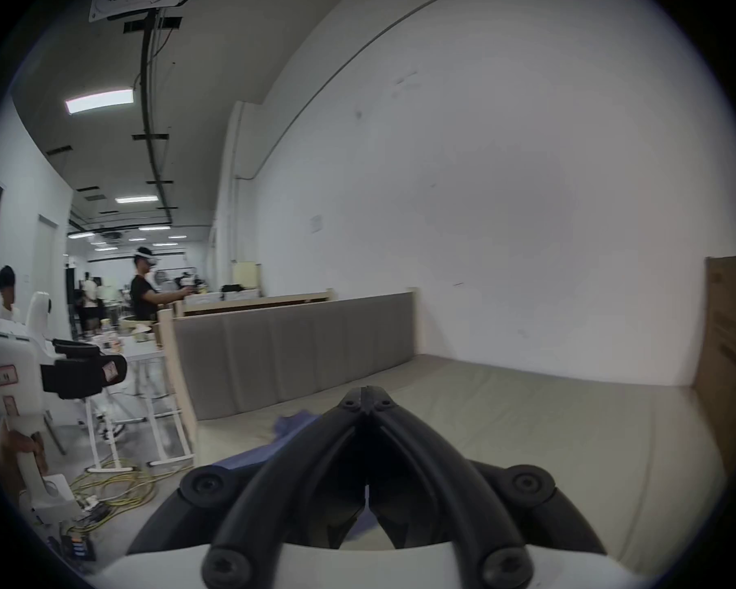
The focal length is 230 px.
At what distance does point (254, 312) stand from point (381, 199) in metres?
1.144

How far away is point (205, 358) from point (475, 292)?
45.77 inches

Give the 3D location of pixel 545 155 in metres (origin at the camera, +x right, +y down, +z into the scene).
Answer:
(0.767, -0.595, 0.681)

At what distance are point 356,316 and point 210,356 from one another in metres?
0.610

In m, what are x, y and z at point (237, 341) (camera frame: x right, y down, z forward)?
(-0.436, 0.158, 0.683)

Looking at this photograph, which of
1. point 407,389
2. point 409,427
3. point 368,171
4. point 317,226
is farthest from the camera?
point 317,226

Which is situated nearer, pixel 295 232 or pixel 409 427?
pixel 409 427

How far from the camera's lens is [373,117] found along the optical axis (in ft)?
4.772

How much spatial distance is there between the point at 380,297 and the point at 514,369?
72.7 cm

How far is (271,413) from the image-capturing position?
698 millimetres

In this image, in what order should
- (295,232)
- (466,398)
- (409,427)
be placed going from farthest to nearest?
1. (295,232)
2. (466,398)
3. (409,427)

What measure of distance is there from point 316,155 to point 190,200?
5.800 meters

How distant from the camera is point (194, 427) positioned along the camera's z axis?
55.8 centimetres

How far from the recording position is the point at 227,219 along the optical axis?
392.6 cm

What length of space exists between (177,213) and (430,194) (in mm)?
7652

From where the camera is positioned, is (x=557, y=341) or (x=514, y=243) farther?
(x=514, y=243)

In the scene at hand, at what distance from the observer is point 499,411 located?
23.89 inches

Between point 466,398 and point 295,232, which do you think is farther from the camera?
point 295,232

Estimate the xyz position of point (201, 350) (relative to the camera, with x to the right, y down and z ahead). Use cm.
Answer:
(-53.5, 18.0, 60.6)

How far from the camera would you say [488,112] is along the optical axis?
2.701 ft

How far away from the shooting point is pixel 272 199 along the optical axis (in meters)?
3.380

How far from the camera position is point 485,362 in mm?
1023

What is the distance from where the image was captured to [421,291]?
131.2 cm
